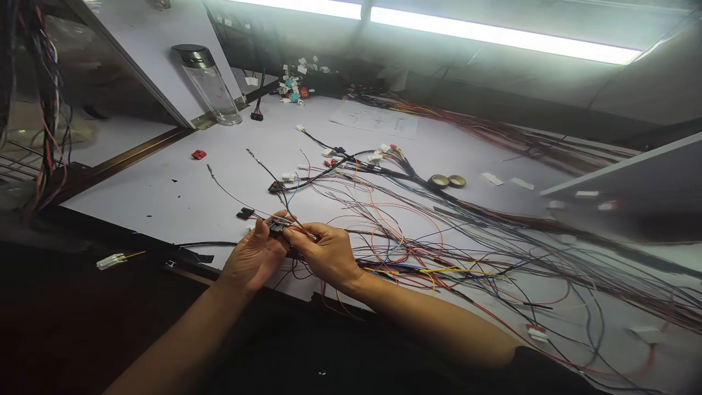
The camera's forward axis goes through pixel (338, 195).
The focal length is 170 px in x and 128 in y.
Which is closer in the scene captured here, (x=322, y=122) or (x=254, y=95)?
(x=322, y=122)

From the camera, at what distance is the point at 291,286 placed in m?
0.269

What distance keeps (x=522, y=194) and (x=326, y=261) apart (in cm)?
55.6

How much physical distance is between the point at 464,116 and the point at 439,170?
44.6 centimetres

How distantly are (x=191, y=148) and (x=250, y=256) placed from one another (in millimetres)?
446

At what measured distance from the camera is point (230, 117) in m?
0.531

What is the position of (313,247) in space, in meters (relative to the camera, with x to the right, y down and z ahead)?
(-0.031, 0.086, 0.216)

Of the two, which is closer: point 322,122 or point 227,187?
point 227,187

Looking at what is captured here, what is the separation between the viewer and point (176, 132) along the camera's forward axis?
48.8 centimetres

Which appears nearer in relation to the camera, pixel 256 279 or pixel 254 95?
pixel 256 279

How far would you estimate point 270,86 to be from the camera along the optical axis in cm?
66.2

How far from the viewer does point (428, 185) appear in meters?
0.426

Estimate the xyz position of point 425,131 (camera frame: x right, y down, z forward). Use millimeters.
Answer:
(293, -292, 589)

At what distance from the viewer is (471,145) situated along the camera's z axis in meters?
0.553

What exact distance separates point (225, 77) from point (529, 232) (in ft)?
3.250

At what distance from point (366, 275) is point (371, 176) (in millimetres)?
297

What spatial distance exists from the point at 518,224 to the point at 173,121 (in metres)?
1.017

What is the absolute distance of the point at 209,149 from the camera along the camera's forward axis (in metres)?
0.450

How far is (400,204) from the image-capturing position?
385mm

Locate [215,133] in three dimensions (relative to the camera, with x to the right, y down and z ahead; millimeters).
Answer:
(-353, -238, 494)

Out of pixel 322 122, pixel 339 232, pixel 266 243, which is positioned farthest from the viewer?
pixel 322 122

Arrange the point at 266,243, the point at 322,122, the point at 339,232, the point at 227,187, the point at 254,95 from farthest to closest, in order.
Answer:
the point at 254,95 > the point at 322,122 > the point at 227,187 > the point at 266,243 > the point at 339,232

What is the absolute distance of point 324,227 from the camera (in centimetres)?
22.8
